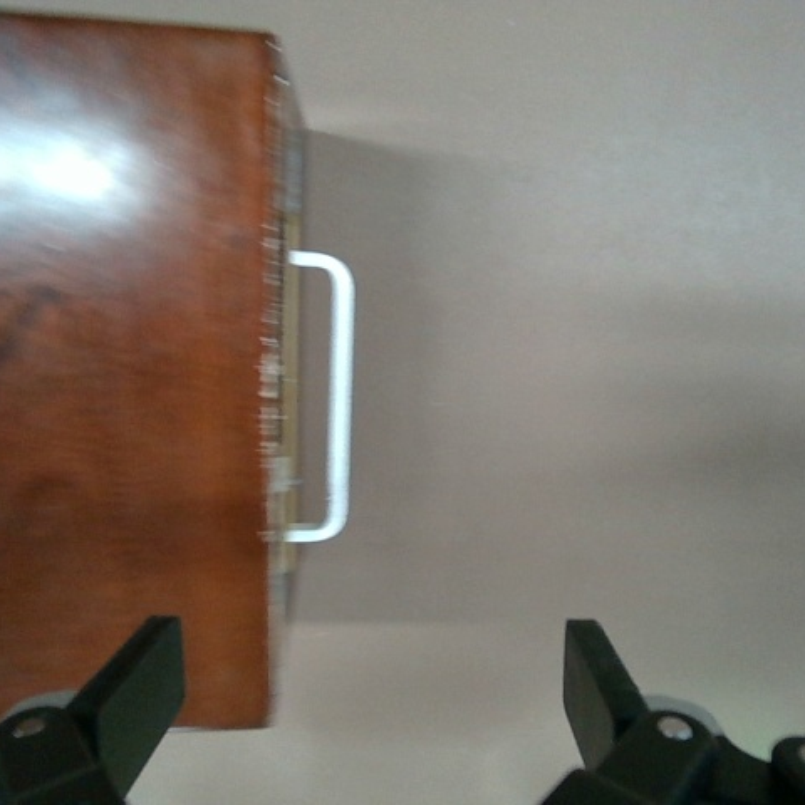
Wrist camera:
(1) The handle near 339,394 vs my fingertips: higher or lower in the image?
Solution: higher
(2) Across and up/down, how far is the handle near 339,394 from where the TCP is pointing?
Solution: left 0.051 m, up 0.042 m
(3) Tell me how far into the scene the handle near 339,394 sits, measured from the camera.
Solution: 0.529 m
